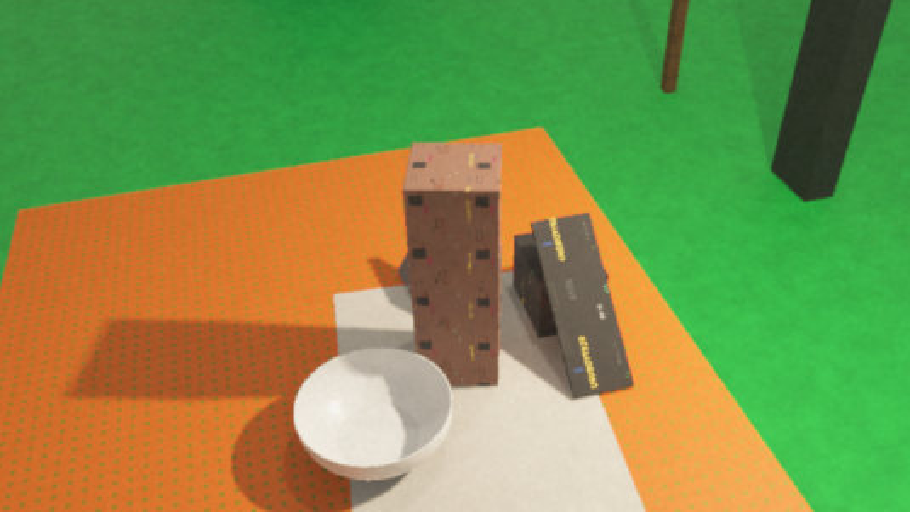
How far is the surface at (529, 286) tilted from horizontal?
Approximately 89 degrees.
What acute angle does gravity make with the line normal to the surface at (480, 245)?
Approximately 90 degrees.
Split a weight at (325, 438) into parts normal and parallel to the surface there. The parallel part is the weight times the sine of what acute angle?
Approximately 34 degrees.
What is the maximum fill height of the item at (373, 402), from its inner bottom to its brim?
Approximately 5 centimeters.
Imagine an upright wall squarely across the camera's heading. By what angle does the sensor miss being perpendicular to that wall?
Approximately 52 degrees.
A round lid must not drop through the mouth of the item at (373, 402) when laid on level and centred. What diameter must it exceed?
Approximately 14 centimeters.
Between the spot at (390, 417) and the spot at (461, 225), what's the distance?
Approximately 21 centimeters.
